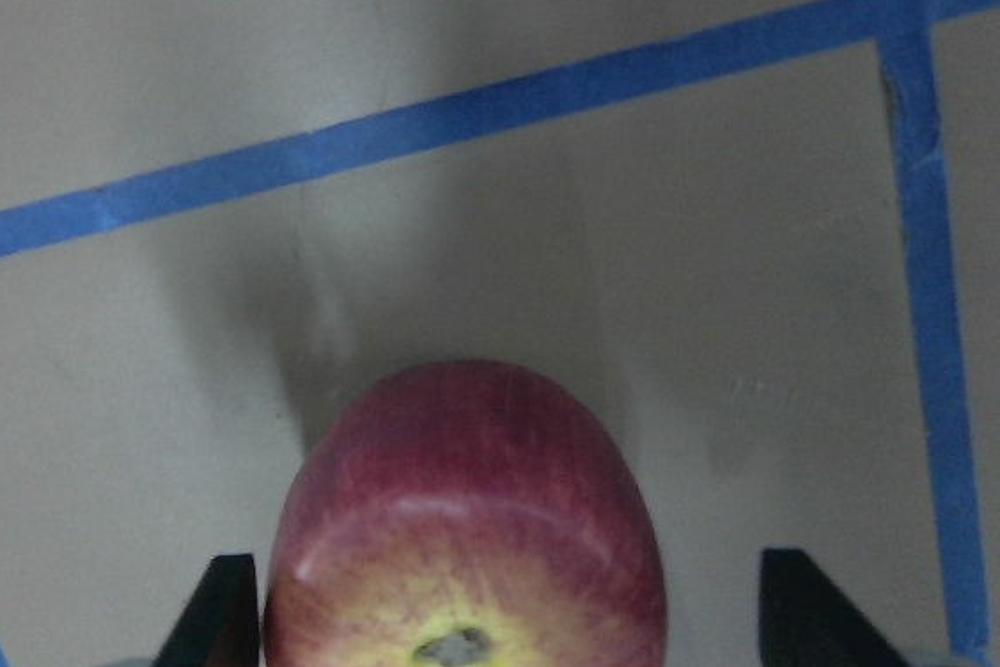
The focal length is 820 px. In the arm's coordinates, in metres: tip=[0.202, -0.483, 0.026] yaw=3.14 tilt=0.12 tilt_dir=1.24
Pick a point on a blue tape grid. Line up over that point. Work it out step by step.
Blue tape grid: pixel (903, 0)
Where the gripper would land: (501, 569)
Offset right in the picture ≈ 0.080 m
Offset up in the picture ≈ 0.106 m
Picture right, in the arm's axes = (cos(yaw), sin(yaw)) = (cos(3.14), sin(3.14)) = (-1.000, 0.002)
Picture up, in the arm's axes = (-sin(yaw), cos(yaw)) = (-0.002, -1.000)
Move = offset right · picture right + offset up · picture up = 0.080 · (-1.000, 0.002) + 0.106 · (-0.002, -1.000) = (-0.080, -0.106) m
Goal = tip + move = (0.202, -0.483) + (-0.080, -0.106) = (0.122, -0.589) m
Distance to move = √((-0.080)² + (-0.106)²) = 0.133 m
Lined up before moving (within 0.02 m)? 0.133 ≥ 0.02, so no
